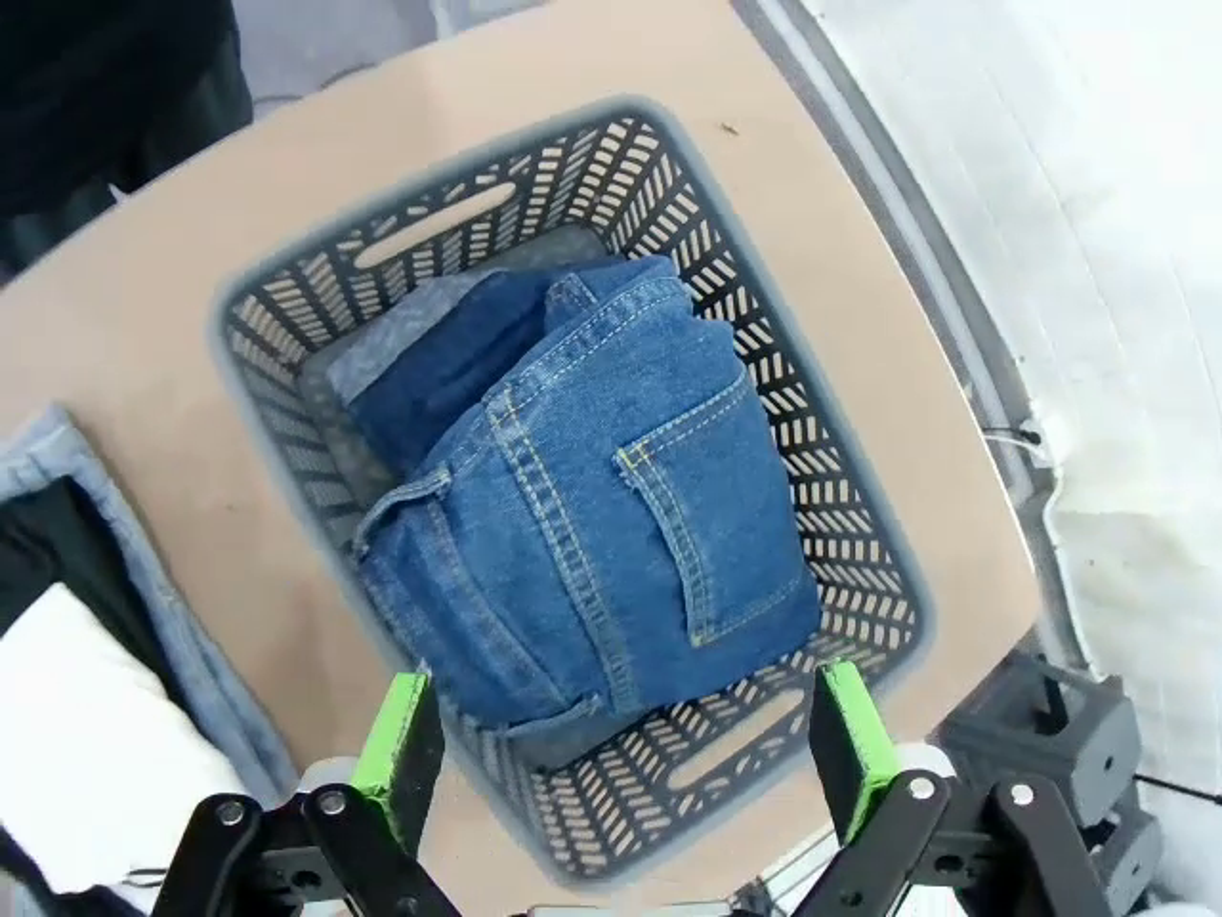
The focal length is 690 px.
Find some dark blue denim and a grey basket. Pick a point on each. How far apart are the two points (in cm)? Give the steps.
Dark blue denim: pixel (440, 377), depth: about 35.9 cm
Grey basket: pixel (613, 167), depth: about 33.6 cm
Gap in the image plane: about 14.2 cm
Depth gap = 35.9 - 33.6 = 2.3 cm
Straight-line distance = sqrt(gap in the image plane^2 + depth gap^2) = sqrt(14.2^2 + 2.3^2) = 14.4 cm
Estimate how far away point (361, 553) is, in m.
0.27
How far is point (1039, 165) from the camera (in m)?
1.18
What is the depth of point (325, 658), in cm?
35.6
